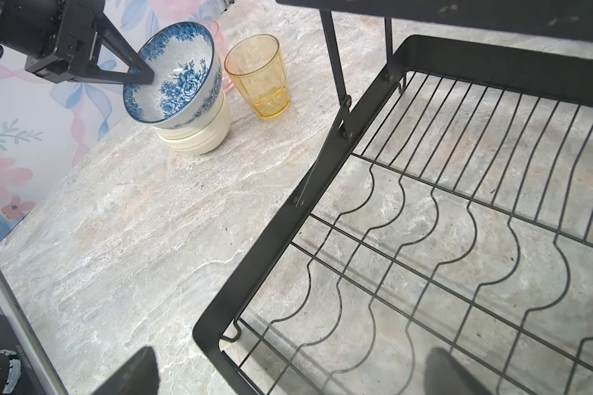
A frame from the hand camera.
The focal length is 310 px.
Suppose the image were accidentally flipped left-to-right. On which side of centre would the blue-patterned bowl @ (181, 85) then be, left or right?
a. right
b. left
a
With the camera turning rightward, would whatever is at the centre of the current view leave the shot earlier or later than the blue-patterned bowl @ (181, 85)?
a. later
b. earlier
a
